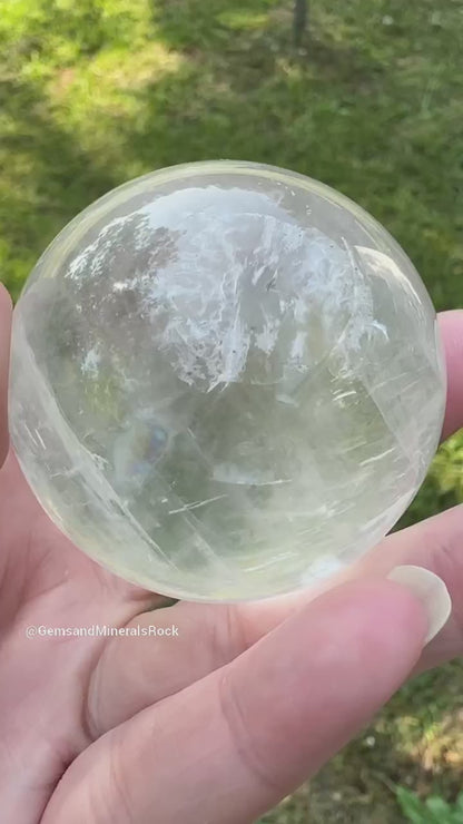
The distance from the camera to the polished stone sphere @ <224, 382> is 23.8 cm.
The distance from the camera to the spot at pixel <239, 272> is 24.3 cm.
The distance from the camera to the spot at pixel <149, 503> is 24.6 cm.
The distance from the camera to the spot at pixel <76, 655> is 28.9 cm.
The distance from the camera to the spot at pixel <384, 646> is 23.0 cm.
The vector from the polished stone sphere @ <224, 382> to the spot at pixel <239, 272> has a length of 1.8 cm.
